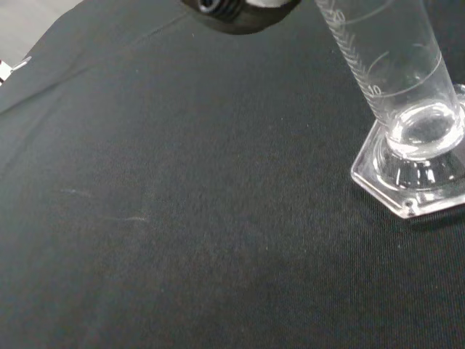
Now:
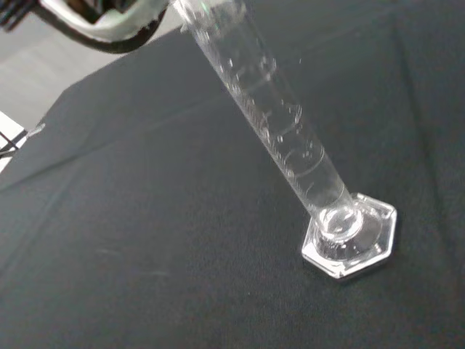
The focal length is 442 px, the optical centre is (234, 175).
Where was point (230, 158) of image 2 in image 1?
[243, 66]
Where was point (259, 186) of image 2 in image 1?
[284, 97]
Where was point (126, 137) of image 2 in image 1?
[113, 59]
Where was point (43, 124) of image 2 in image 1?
[29, 57]
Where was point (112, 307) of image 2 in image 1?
[72, 263]
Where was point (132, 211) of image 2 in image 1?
[112, 141]
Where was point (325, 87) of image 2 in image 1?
out of view
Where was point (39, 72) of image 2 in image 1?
[42, 18]
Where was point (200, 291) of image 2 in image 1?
[192, 243]
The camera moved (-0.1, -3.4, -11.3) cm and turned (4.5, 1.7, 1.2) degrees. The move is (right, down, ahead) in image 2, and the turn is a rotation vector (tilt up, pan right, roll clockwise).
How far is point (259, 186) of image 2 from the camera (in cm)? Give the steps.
In image 1: (284, 97)
Lens distortion: small
Corrected for the turn = (284, 97) rotated by (-4.5, -1.7, -1.2) degrees = (269, 132)
Parallax in y = 132 − 186 = -54 px
Pixels from centre = 132 − 175 = -43 px
Depth = (focal length × move down − pixels from centre × move ahead) ÷ parallax = (442 × (-3.4) − (-43) × (-11.3)) ÷ (-54) = (-1502.8 − 485.9) ÷ (-54) = -1988.7 ÷ (-54) = 36.8 cm
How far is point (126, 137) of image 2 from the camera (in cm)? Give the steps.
In image 1: (113, 59)
Lens distortion: small
Corrected for the turn = (113, 59) rotated by (-4.5, -1.7, -1.2) degrees = (99, 97)
Parallax in y = 97 − 137 = -40 px
Pixels from centre = 97 − 175 = -78 px
Depth = (focal length × move down − pixels from centre × move ahead) ÷ parallax = (442 × (-3.4) − (-78) × (-11.3)) ÷ (-40) = (-1502.8 − 881.4) ÷ (-40) = -2384.2 ÷ (-40) = 59.6 cm
